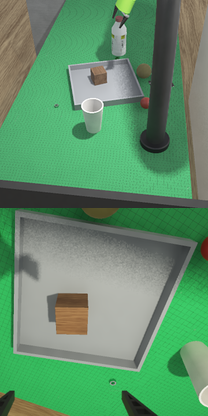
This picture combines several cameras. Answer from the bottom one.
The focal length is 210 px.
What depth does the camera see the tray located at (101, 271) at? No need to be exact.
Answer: 33 cm
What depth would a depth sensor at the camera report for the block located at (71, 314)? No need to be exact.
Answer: 31 cm
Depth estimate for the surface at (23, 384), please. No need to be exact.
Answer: 45 cm
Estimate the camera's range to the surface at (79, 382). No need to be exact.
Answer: 46 cm
